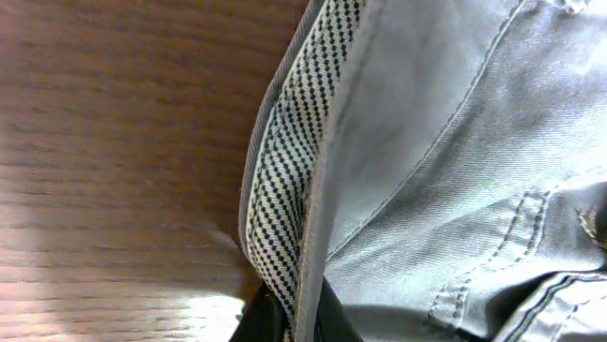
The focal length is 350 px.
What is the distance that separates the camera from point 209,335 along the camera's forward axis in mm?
97

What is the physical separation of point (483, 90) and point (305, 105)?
0.046m

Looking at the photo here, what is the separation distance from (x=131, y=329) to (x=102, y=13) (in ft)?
0.250

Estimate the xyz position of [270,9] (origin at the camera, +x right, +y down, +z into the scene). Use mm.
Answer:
(-7, -34, 73)

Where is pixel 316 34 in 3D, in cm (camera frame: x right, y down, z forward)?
(0.3, -2.9, 7.5)

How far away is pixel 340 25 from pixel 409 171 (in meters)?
0.040

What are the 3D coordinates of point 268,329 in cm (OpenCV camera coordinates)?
(-0.7, 2.9, 6.4)

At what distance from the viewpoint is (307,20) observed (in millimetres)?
74

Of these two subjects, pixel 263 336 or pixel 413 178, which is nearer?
pixel 263 336

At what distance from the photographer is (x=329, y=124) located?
8.2 cm

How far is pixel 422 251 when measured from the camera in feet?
0.325

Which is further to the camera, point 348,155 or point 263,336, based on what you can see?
point 348,155

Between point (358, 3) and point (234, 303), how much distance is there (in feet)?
0.266

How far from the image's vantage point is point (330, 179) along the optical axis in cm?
8.7

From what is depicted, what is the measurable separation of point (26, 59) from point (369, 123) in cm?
7.2

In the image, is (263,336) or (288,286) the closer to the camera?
(263,336)

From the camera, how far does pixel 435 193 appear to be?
0.094 m

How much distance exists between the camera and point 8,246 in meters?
0.075

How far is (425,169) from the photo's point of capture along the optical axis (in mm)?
91

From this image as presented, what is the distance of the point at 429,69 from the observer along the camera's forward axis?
0.270ft

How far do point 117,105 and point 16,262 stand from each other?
0.043 m
